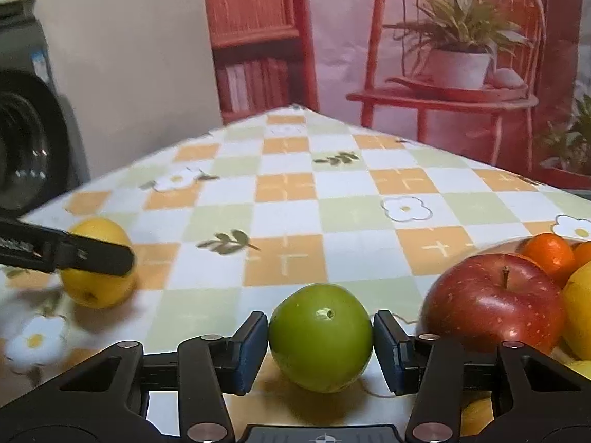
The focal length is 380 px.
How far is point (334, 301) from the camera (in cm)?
13.6
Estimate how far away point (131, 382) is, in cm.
6.9
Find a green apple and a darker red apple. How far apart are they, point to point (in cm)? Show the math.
Green apple: at (319, 327), depth ≈ 13.0 cm
Darker red apple: at (491, 299), depth ≈ 13.8 cm
Difference in the image plane ≈ 6.7 cm
Depth difference = 13.8 − 13.0 = 0.8 cm
Total distance = √(difference in the image plane² + depth difference²) = √(6.7² + 0.8²) = 6.7 cm
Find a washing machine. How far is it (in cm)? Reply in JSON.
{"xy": [2, 144], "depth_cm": 85.7}
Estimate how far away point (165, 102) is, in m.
1.065
